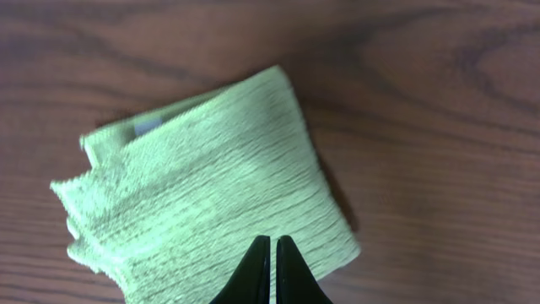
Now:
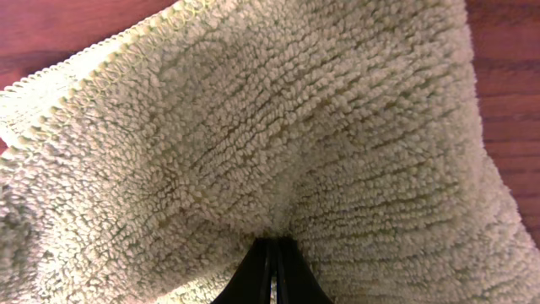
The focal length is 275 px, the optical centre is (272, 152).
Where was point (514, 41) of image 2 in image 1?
[464, 131]
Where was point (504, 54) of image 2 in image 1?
[460, 135]
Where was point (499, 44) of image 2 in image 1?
[458, 130]
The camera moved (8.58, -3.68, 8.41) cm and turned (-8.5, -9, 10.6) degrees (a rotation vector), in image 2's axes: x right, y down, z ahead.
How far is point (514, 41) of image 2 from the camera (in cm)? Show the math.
Match in image 1: (464, 131)
Lens distortion: small
With the camera's turn undone = (464, 131) rotated by (8.5, 9, -10.6) degrees = (533, 37)
Disparity in x = 533 − 514 = 19 px
Pixels from centre = 533 − 272 = 261 px
Depth = (focal length × move right − pixels from centre × move ahead) ÷ disparity = (275 × 8.58 − 261 × 8.41) ÷ 19 = (2359.5 − 2195.01) ÷ 19 = 164.49 ÷ 19 = 8.7 cm
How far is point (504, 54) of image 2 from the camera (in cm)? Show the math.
Match in image 1: (460, 135)
Lens distortion: small
With the camera's turn undone = (460, 135) rotated by (8.5, 9, -10.6) degrees = (528, 43)
Disparity in x = 528 − 504 = 24 px
Pixels from centre = 528 − 272 = 256 px
Depth = (focal length × move right − pixels from centre × move ahead) ÷ disparity = (275 × 8.58 − 256 × 8.41) ÷ 24 = (2359.5 − 2152.96) ÷ 24 = 206.54 ÷ 24 = 8.6 cm
